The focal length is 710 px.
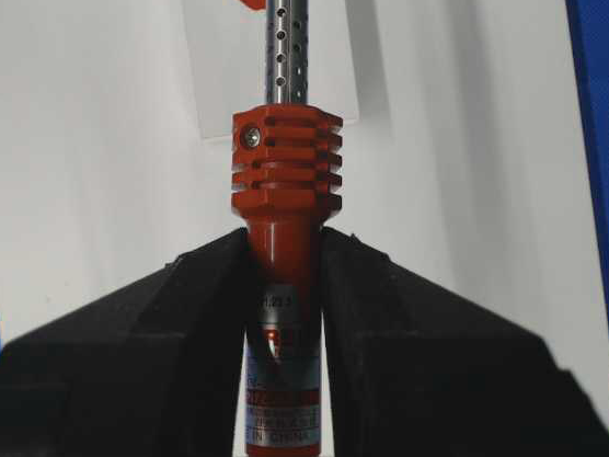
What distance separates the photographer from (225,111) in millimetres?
248

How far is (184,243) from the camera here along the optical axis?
0.850 feet

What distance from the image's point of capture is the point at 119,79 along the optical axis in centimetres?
25.8

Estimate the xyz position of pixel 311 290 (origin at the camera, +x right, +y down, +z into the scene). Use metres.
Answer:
(0.001, 0.013, 0.150)

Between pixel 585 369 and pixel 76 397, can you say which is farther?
pixel 585 369

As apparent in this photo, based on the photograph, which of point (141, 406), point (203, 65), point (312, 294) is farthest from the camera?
point (203, 65)

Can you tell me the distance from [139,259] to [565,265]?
6.18 inches

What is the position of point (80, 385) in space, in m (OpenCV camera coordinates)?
(-0.023, 0.016, 0.072)

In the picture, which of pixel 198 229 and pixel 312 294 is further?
pixel 198 229

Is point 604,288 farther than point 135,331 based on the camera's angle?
Yes

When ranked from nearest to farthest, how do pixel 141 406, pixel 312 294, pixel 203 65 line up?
1. pixel 141 406
2. pixel 312 294
3. pixel 203 65

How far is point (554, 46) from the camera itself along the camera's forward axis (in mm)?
266

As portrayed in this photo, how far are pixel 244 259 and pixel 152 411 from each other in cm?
7.6

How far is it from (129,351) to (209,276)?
0.03 metres

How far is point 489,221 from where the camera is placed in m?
0.26

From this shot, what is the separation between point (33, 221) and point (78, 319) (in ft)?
0.60

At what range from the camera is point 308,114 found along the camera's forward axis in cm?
14.8

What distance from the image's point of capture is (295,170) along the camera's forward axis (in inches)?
5.73

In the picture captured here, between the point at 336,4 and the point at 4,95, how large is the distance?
0.12 m

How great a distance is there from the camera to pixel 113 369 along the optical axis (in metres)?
0.07

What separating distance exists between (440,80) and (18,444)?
22.6cm

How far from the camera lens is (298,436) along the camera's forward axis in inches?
5.73

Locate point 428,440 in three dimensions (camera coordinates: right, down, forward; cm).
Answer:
(1.2, 2.0, 6.8)
